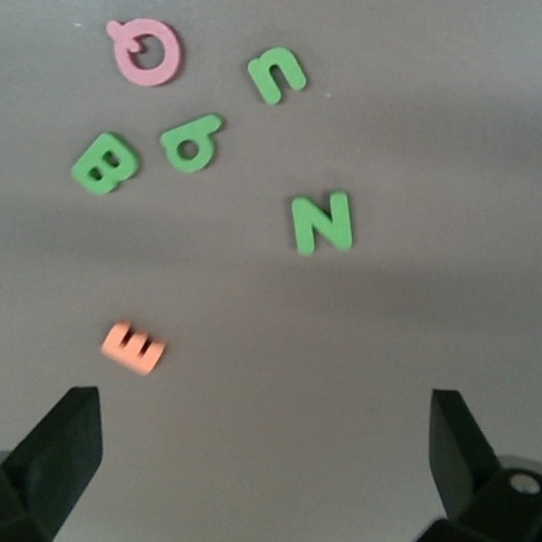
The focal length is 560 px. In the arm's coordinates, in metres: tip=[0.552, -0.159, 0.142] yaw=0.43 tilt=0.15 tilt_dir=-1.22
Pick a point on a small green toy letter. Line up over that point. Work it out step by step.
Small green toy letter: at (310, 221)
Spot straight below the gripper: (284, 256)
Error right in the picture ≈ 0.014 m
Error up in the picture ≈ 0.022 m
Picture right, in the arm's axes = (cos(yaw), sin(yaw)) = (cos(0.43), sin(0.43)) = (0.909, 0.417)
Picture up, in the arm's axes = (-sin(yaw), cos(yaw)) = (-0.417, 0.909)
Move = error right × picture right + error up × picture up = 0.014 × (0.909, 0.417) + 0.022 × (-0.417, 0.909) = (0.004, 0.026) m
Target = tip + move = (0.552, -0.159) + (0.004, 0.026) = (0.556, -0.133) m
Distance to move = √(0.004² + 0.026²) = 0.026 m
Lined up before the move (within 0.02 m)? 0.026 ≥ 0.02, so no
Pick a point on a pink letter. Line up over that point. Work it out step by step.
Pink letter: at (127, 33)
Spot straight below the gripper: (284, 256)
Error right in the picture ≈ -0.074 m
Error up in the picture ≈ 0.121 m
Picture right, in the arm's axes = (cos(yaw), sin(yaw)) = (cos(0.43), sin(0.43)) = (0.909, 0.417)
Picture up, in the arm's axes = (-sin(yaw), cos(yaw)) = (-0.417, 0.909)
Move = error right × picture right + error up × picture up = -0.074 × (0.909, 0.417) + 0.121 × (-0.417, 0.909) = (-0.118, 0.079) m
Target = tip + move = (0.552, -0.159) + (-0.118, 0.079) = (0.434, -0.080) m
Distance to move = √((-0.118)² + 0.079²) = 0.142 m
Lined up before the move (within 0.02 m)? 0.142 ≥ 0.02, so no
